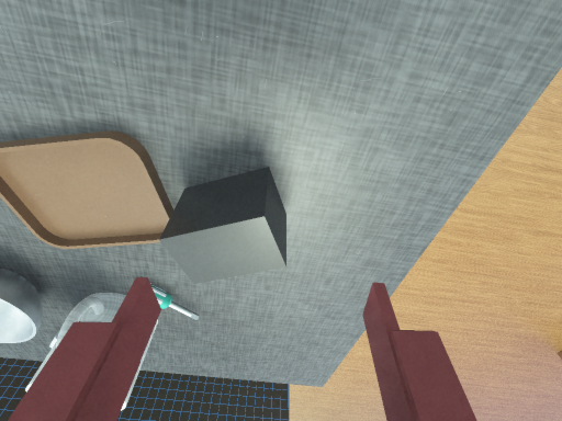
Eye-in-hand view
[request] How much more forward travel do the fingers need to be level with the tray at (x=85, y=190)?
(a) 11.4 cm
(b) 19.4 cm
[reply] (a) 11.4 cm
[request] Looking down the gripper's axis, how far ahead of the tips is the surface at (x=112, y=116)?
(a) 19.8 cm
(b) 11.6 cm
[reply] (b) 11.6 cm
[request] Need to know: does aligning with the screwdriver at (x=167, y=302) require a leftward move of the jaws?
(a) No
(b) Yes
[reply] (b) Yes
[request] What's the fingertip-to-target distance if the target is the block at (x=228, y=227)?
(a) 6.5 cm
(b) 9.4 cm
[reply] (a) 6.5 cm
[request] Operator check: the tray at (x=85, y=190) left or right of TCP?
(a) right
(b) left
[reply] (b) left
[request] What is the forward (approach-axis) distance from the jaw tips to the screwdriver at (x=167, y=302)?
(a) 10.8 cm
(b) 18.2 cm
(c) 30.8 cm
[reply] (a) 10.8 cm
